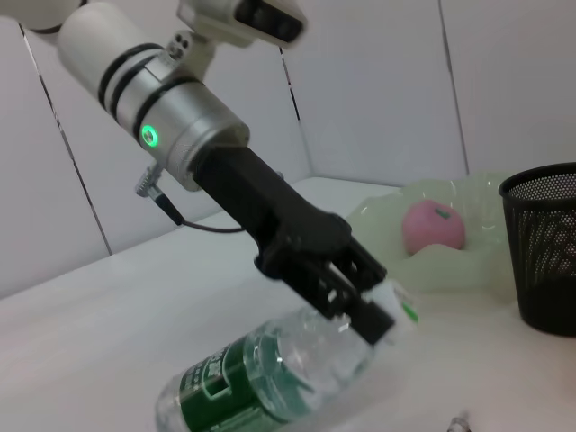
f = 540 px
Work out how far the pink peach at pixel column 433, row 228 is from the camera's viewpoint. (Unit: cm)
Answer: Estimated at 54.3 cm.
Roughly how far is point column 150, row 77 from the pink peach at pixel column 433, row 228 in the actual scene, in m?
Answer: About 0.316 m apart.
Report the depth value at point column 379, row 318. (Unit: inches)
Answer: Its depth is about 11.9 in.
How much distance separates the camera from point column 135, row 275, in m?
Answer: It's 0.770 m away.
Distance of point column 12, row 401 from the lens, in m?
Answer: Depth: 0.510 m.
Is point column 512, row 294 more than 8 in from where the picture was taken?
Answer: Yes.
